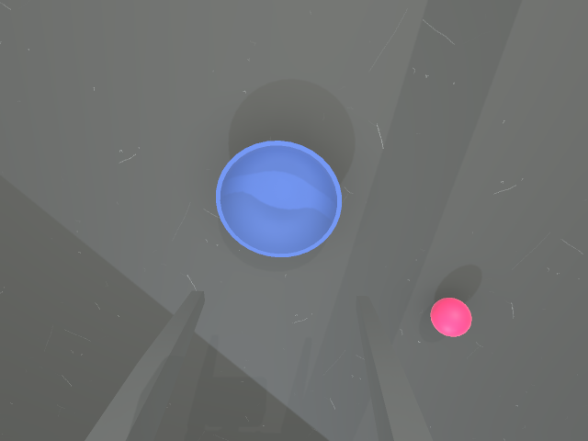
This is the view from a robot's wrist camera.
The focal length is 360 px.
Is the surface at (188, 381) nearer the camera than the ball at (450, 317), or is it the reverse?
ball at (450, 317)
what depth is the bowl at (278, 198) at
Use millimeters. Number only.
260
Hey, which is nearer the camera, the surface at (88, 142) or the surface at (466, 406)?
surface at (88, 142)
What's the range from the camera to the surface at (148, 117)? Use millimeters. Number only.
242
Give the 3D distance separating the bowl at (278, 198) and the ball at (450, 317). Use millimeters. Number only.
159
